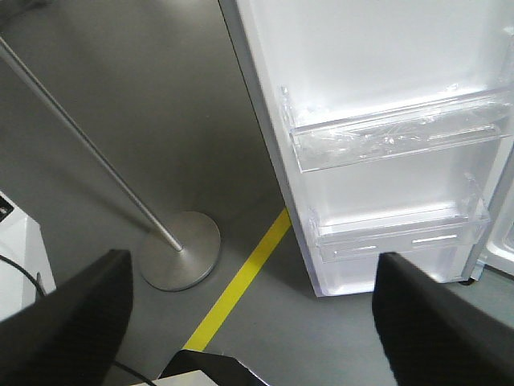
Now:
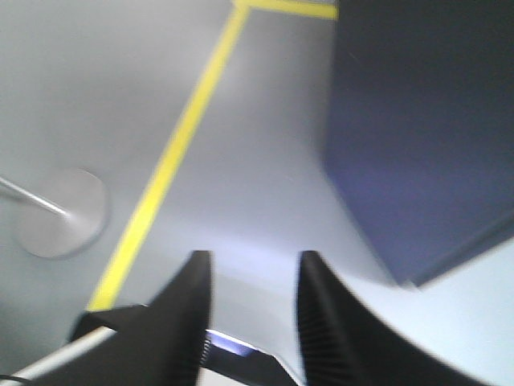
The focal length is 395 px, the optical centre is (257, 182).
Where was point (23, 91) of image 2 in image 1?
[172, 139]
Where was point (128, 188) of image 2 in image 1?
[241, 240]
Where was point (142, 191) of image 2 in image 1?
[253, 245]
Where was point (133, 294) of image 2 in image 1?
[224, 343]
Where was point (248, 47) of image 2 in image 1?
hidden
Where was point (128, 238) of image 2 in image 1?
[232, 287]
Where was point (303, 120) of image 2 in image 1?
hidden
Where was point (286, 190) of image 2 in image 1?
hidden
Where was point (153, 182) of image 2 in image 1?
[265, 238]
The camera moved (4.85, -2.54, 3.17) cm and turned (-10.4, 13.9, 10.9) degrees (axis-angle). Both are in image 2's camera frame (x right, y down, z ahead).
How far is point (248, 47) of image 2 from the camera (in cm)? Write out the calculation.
Same point in image 1: hidden, so can't triangulate
Depth by eye ≈ 139.8 cm
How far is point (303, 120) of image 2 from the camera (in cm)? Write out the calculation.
Same point in image 1: hidden, so can't triangulate
Depth by eye ≈ 124.6 cm
